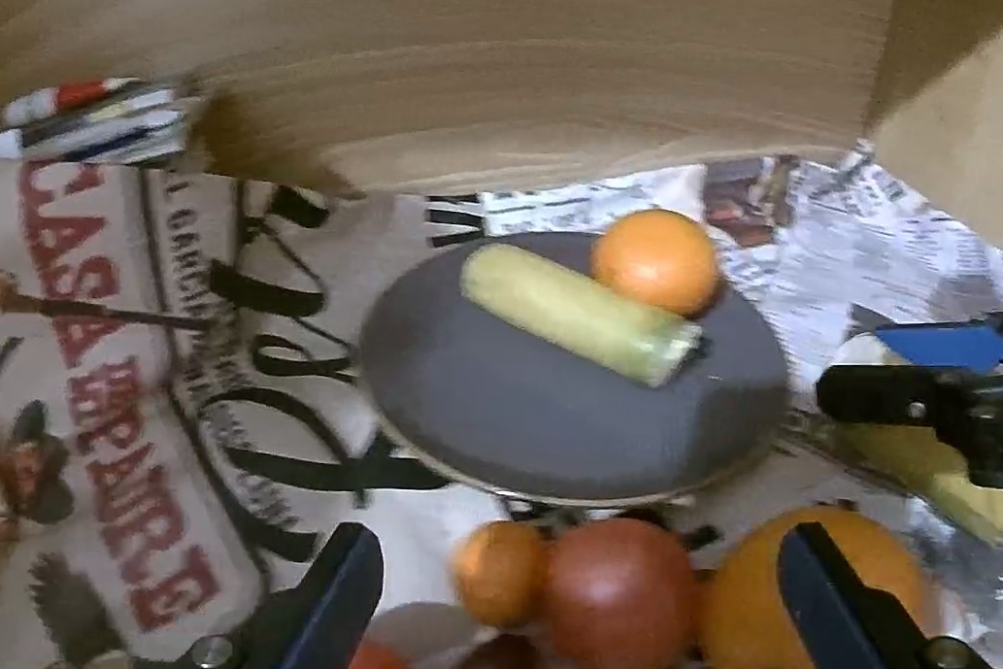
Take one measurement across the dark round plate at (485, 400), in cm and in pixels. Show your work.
Physical size ≈ 18.3 cm
Edge pixels: (360, 343), (780, 421)
Size in pixels = √((780 - 360)² + (421 - 343)²) = 427 px
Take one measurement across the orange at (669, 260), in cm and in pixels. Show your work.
Physical size ≈ 6.1 cm
Edge pixels: (600, 237), (719, 277)
Size in pixels = √((719 - 600)² + (277 - 237)²) = 126 px
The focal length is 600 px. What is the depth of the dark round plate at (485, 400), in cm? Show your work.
Depth = focal length × physical size / size in pixels = 600 × 18.3 / 427 = 25.7 cm
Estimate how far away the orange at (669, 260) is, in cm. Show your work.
Depth = focal length × physical size / size in pixels = 600 × 6.1 / 126 = 29.0 cm
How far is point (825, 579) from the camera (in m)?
0.091
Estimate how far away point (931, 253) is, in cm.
41.7
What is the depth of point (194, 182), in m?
0.202
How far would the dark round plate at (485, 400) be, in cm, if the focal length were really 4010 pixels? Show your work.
Depth = focal length × physical size / size in pixels = 4010 × 18.3 / 427 = 171.9 cm
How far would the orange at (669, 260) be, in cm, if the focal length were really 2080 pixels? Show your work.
Depth = focal length × physical size / size in pixels = 2080 × 6.1 / 126 = 100.7 cm
